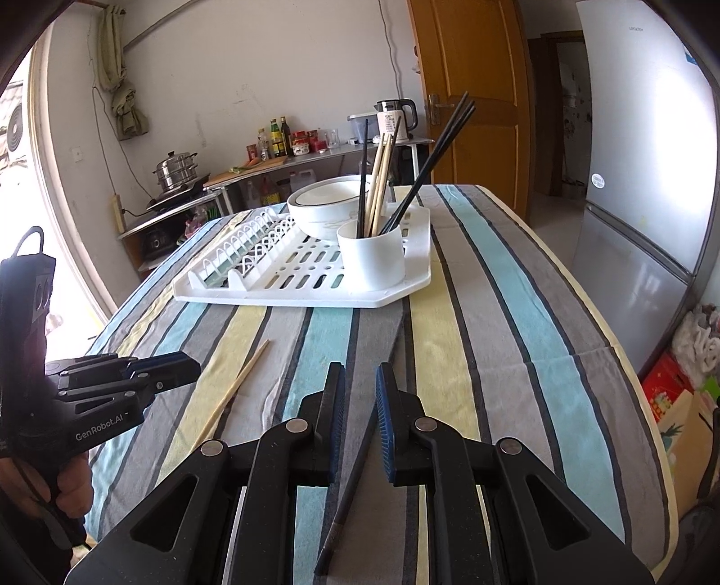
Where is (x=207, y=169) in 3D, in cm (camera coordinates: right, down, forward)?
(-99.3, -87.3, 147.9)

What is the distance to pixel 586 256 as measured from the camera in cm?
73.3

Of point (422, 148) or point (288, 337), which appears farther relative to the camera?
point (422, 148)

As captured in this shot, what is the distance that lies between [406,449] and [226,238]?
0.546 meters

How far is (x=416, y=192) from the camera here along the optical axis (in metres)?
0.258

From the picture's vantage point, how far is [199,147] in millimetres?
1382

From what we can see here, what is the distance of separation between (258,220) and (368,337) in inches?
14.81

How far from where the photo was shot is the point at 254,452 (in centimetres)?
7.1

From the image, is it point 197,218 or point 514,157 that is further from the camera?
point 514,157

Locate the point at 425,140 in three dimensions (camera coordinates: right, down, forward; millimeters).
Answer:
(349, -830, 1220)

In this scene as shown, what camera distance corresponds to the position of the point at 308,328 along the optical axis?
0.277 metres

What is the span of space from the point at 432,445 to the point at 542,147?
3.308 meters

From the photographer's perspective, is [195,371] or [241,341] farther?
[241,341]

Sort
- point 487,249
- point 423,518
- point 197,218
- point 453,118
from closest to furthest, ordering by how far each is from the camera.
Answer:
point 423,518
point 453,118
point 487,249
point 197,218

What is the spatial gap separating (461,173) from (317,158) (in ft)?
2.792

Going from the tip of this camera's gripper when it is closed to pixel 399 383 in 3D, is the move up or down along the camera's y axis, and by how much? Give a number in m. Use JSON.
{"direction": "down", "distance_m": 0.028}

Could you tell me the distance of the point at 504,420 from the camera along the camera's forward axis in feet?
0.551

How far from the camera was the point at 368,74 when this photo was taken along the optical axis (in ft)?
4.282

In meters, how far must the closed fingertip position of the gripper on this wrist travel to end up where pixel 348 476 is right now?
0.083

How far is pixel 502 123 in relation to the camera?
50.07 inches

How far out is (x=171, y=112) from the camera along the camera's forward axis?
3.855 feet

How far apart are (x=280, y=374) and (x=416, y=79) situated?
1949 millimetres

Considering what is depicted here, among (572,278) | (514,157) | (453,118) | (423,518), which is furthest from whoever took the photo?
(514,157)

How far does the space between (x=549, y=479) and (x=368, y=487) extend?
0.131 meters

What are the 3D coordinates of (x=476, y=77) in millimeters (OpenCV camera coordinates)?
(677, -1286, 1083)

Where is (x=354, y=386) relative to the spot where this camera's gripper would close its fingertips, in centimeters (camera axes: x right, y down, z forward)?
(-0.4, 3.1, 8.6)

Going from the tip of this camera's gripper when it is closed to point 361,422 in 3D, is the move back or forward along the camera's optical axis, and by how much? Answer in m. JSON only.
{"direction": "forward", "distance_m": 0.059}
